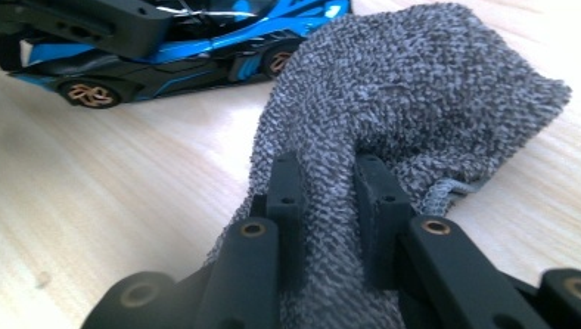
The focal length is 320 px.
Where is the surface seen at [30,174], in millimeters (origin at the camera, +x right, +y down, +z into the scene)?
(-116, 5, 144)

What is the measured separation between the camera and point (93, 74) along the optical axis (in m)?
0.13

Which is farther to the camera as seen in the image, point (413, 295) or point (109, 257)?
point (109, 257)

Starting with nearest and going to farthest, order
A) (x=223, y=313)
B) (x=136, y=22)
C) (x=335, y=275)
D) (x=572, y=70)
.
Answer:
(x=223, y=313)
(x=335, y=275)
(x=136, y=22)
(x=572, y=70)

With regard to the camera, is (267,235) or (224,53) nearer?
(267,235)

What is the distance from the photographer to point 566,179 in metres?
0.12

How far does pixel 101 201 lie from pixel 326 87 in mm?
107

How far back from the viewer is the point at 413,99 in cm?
8.0

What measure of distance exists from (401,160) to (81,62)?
0.13 metres

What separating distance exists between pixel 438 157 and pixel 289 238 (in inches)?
1.82

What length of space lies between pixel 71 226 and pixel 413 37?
0.14 meters

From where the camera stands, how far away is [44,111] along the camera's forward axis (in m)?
0.16

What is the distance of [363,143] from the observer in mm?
83

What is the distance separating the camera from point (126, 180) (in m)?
0.14

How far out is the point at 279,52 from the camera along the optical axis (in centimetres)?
13.1

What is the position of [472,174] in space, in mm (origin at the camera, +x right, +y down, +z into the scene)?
(48, 3, 84)

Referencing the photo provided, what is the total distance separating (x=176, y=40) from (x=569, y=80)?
165 millimetres

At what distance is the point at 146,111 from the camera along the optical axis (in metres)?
0.15

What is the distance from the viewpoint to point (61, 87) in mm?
137

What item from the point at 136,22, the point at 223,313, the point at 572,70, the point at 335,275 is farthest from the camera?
the point at 572,70

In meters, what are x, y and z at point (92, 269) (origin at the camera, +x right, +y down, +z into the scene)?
(-0.076, 0.040, 0.125)

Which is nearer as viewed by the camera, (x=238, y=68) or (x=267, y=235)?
(x=267, y=235)

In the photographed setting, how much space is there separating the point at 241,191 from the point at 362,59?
0.229 ft
